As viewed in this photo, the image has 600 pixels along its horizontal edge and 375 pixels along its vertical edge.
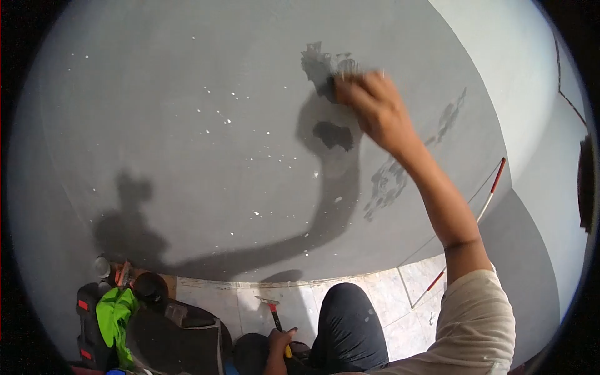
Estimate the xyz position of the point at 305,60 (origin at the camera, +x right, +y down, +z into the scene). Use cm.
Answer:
(0.9, -18.4, 24.2)

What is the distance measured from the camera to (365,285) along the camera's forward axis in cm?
102.3

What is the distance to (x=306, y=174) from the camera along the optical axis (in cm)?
40.1

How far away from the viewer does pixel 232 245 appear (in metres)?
0.55

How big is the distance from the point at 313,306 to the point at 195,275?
23.14 inches

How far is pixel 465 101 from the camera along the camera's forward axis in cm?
31.8

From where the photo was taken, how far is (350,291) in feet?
1.69

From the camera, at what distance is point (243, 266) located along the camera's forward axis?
68.5 centimetres

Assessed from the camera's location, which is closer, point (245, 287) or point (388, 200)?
point (388, 200)

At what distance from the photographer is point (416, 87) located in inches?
11.63

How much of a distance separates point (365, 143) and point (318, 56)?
0.20 metres

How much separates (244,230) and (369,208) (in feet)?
1.21

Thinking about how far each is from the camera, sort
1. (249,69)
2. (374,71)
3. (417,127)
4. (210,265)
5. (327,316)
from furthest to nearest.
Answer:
(210,265), (327,316), (417,127), (249,69), (374,71)

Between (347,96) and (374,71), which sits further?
(347,96)

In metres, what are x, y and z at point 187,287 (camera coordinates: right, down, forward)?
(-0.495, 0.455, 0.649)

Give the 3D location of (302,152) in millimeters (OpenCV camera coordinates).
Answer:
(5, -60, 362)

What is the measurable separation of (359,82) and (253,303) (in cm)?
90.1

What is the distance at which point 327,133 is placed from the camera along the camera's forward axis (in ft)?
1.11

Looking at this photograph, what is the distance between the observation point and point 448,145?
15.79 inches

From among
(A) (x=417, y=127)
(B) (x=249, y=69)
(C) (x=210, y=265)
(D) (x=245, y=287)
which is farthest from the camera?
(D) (x=245, y=287)

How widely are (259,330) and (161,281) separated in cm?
45.7

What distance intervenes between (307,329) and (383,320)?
49.3 cm

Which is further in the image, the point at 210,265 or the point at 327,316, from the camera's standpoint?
the point at 210,265
